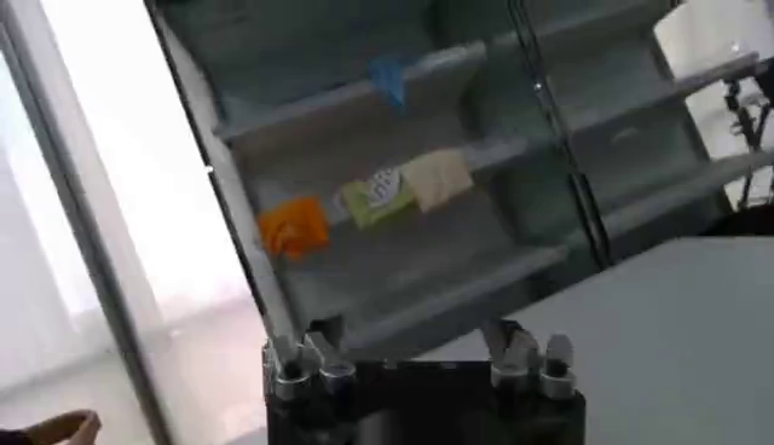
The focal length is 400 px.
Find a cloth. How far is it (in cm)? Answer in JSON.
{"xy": [437, 175], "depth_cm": 120.4}
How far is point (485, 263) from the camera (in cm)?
142.2
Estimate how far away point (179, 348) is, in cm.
164.9
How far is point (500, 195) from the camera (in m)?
1.591
